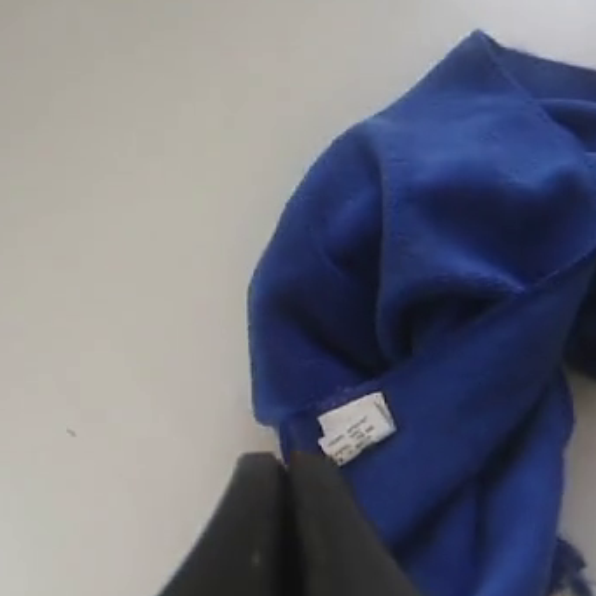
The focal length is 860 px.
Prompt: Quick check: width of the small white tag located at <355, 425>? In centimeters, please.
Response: 1.7 centimeters

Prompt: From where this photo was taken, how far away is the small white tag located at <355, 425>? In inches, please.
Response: 12.7 inches

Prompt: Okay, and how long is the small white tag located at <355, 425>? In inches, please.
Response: 1.2 inches

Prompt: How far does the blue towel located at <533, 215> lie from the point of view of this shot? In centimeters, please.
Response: 32.5 centimeters

